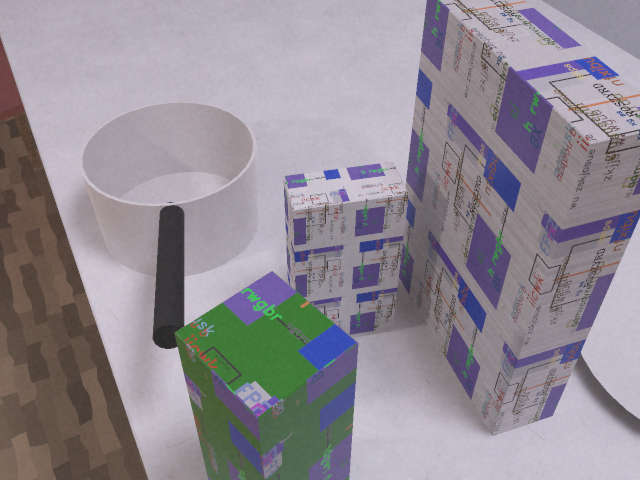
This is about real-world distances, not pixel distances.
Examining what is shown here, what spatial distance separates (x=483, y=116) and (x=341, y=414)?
21.0 centimetres

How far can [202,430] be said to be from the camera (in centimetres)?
42.6

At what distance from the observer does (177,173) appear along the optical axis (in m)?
0.79

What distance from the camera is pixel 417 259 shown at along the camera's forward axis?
0.61 m

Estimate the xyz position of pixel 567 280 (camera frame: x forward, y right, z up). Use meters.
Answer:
(0.429, 0.155, -0.025)

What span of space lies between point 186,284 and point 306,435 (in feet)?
1.04

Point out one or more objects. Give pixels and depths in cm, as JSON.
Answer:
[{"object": "pot", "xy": [173, 170], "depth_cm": 78.2}]

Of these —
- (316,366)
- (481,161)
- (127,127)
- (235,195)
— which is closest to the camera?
(316,366)

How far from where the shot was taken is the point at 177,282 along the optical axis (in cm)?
51.4

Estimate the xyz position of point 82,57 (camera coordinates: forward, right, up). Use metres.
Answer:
(0.984, -0.342, 0.262)

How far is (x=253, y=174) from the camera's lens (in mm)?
666

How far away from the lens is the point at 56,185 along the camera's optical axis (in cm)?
77.5

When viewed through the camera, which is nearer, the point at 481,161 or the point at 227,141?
the point at 481,161

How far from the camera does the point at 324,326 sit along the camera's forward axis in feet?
1.22

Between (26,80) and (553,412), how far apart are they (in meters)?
0.79

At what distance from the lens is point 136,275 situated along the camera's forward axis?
0.68 m

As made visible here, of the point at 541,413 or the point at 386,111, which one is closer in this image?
the point at 541,413

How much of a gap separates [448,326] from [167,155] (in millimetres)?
376
